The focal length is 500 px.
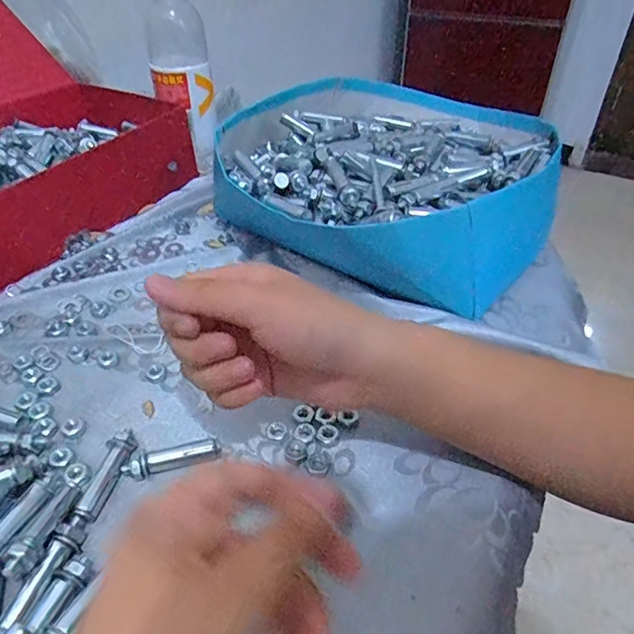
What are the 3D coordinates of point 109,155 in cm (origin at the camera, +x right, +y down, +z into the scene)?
(-19.4, -15.1, 46.9)

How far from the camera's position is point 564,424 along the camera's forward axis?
0.284m

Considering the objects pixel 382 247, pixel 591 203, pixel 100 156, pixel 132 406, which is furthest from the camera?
pixel 591 203

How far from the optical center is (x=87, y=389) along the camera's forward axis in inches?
13.23

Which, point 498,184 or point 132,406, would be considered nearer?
point 132,406

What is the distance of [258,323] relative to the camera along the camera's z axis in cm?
22.1

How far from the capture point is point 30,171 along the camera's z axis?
44.4cm

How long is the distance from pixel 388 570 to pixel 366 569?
0.011 metres

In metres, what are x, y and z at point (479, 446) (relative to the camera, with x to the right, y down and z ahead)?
(0.089, 0.071, 0.275)

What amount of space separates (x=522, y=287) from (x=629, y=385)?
5.32 inches

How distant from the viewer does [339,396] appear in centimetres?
24.6

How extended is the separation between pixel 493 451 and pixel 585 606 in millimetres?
877

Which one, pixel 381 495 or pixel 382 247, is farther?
pixel 382 247

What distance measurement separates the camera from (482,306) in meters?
0.397

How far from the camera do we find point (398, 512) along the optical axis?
27.0 cm

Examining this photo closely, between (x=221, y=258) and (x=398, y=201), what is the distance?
0.546 feet

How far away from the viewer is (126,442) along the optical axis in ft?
0.954

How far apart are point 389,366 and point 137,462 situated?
0.154 meters

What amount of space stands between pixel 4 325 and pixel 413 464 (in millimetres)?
317

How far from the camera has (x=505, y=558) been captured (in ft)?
0.847

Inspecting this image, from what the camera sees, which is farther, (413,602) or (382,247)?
(382,247)

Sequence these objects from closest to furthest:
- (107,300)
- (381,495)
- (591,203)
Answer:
1. (381,495)
2. (107,300)
3. (591,203)

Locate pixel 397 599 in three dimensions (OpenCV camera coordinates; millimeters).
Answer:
(38, 133, 237)
